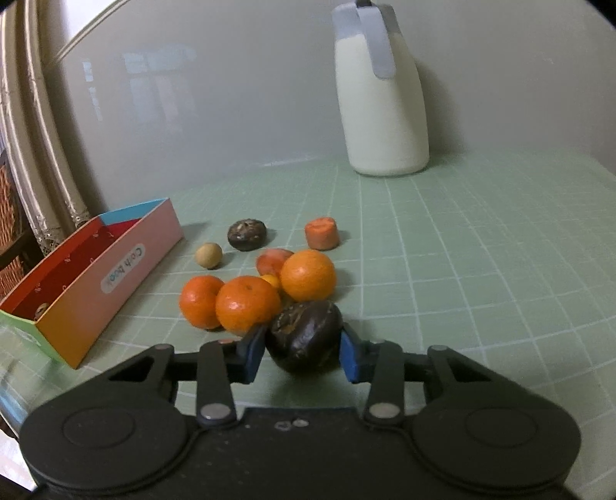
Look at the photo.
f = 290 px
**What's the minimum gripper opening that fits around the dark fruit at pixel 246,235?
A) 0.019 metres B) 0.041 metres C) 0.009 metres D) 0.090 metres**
B) 0.041 metres

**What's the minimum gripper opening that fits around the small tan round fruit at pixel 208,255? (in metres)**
0.027 metres

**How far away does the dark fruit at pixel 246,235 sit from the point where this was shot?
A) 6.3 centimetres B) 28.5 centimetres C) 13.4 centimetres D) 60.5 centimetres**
B) 28.5 centimetres

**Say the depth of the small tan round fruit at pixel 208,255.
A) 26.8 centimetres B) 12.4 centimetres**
A) 26.8 centimetres

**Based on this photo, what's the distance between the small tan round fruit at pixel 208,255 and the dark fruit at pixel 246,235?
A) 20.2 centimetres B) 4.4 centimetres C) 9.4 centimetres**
B) 4.4 centimetres

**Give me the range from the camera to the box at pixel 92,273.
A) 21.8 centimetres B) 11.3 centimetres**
A) 21.8 centimetres

